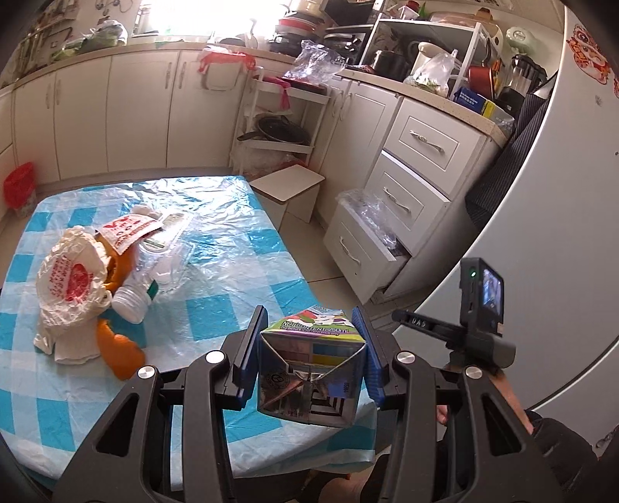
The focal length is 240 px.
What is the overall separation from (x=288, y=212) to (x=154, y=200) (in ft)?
2.878

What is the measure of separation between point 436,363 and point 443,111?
0.682 metres

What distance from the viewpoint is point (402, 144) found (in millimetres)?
675

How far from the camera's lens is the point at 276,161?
1.118 meters

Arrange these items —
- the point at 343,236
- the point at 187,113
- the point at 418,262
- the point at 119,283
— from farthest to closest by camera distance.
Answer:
the point at 187,113
the point at 343,236
the point at 418,262
the point at 119,283

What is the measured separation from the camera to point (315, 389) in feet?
0.247

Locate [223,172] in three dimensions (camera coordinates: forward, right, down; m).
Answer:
(1.243, -0.481, -0.450)

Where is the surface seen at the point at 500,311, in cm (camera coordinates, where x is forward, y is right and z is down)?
(18.4, 20.3, 6.3)

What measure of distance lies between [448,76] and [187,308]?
89.8 cm

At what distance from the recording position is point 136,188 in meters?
0.359

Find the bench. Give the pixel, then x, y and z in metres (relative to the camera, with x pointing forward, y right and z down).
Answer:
(288, 182), at (0.911, -0.076, -0.271)

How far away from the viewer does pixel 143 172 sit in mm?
1018

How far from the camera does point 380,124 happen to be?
29.14 inches

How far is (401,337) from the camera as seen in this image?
570 millimetres

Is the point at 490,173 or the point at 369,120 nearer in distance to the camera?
the point at 490,173

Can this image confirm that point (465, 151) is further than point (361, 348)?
Yes

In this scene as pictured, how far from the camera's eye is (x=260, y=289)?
292mm

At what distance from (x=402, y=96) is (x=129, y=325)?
89.9 centimetres

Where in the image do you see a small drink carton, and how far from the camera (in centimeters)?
(312,372), 7.6 centimeters
